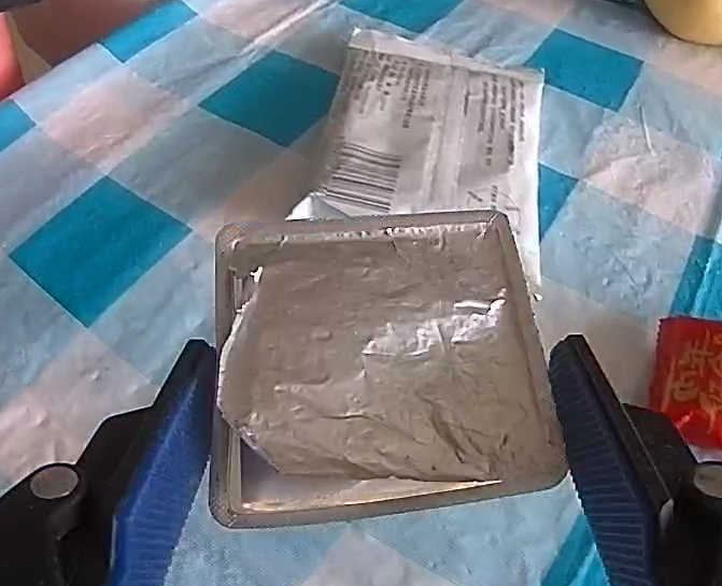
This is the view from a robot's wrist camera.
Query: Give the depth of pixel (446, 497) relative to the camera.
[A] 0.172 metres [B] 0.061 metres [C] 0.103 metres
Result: [C] 0.103 metres
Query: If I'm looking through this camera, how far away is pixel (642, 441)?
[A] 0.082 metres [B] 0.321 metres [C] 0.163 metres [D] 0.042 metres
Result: [A] 0.082 metres
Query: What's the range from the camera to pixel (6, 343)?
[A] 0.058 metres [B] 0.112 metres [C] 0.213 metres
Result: [C] 0.213 metres
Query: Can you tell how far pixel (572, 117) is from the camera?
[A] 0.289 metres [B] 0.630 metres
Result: [A] 0.289 metres
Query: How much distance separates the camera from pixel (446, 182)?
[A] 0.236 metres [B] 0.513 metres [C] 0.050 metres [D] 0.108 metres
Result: [A] 0.236 metres
